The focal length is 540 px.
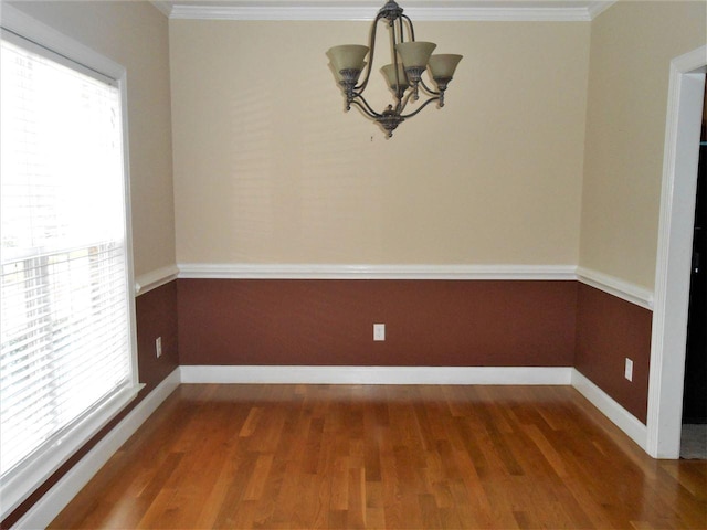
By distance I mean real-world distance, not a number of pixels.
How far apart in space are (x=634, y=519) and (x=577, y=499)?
242 mm

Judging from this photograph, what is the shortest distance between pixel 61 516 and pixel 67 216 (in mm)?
1320

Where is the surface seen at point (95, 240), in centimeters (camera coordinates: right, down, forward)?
(-129, -12, 269)

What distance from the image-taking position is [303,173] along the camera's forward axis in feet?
12.5

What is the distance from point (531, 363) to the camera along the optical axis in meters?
3.98

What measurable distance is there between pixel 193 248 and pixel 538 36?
9.36ft

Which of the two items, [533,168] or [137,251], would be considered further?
[533,168]

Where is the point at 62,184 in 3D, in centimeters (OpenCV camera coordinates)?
(-130, -36, 239)

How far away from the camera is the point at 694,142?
2.71 meters

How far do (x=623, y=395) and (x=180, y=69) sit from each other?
360 centimetres

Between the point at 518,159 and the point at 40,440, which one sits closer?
the point at 40,440

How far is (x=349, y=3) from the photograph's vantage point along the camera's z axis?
11.7 ft

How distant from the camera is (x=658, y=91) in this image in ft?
9.31

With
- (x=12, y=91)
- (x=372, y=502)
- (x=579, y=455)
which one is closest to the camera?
(x=12, y=91)

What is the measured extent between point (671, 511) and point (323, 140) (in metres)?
2.92

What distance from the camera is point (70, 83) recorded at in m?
2.44

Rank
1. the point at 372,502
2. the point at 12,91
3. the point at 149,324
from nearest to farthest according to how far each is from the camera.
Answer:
the point at 12,91 < the point at 372,502 < the point at 149,324

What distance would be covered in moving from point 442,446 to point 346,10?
2.87 m

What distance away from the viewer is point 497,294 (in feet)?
12.9

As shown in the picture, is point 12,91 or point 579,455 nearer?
point 12,91

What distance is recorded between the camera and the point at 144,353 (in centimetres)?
333

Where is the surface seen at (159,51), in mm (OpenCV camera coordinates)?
(-1285, -1416, 3547)

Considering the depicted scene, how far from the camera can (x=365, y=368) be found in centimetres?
399
